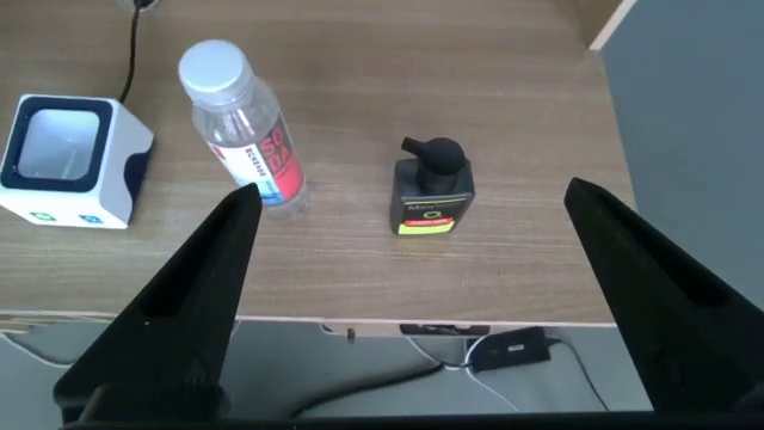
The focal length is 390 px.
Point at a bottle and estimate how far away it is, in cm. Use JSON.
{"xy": [236, 117], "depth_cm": 23.9}
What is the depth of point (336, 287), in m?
0.378
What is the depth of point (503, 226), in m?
0.402
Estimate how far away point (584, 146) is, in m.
0.432
